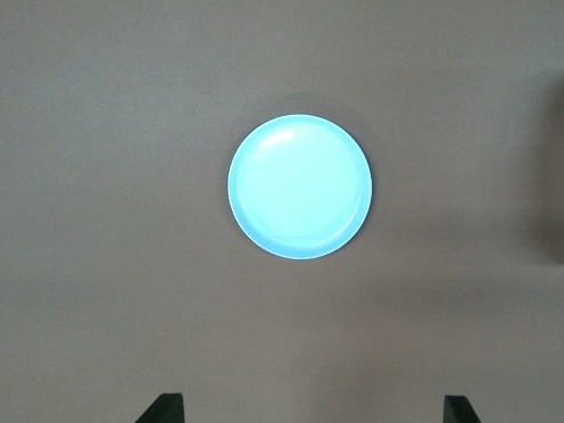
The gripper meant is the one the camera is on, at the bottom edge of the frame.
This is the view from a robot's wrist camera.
- the blue plate at (300, 189) left/right of gripper: Left.
- forward distance from the jaw tips along the gripper's pointing direction to the blue plate at (300, 189): 17.0 in.
